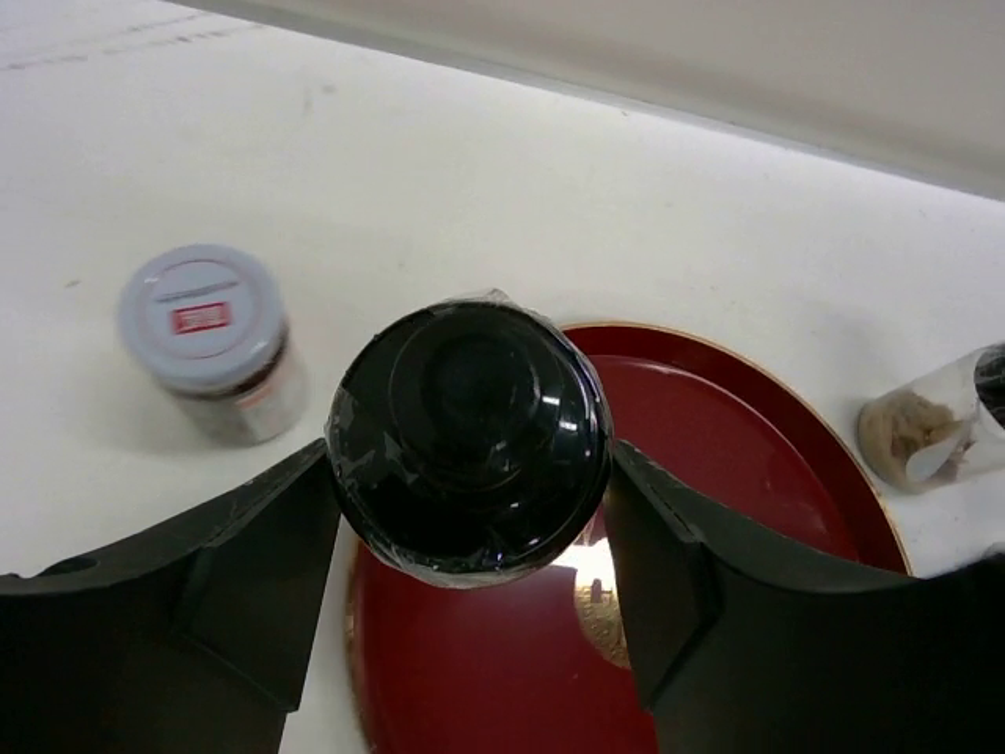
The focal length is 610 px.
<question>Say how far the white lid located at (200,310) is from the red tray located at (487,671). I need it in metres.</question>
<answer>approximately 0.211 m</answer>
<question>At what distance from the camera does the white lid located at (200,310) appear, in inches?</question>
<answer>approximately 9.5 in</answer>
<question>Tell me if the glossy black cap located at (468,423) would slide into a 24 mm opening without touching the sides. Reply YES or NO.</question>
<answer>NO</answer>
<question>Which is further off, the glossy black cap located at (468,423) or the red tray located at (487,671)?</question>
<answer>the red tray</answer>
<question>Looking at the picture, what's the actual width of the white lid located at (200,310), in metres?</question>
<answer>approximately 0.060 m</answer>
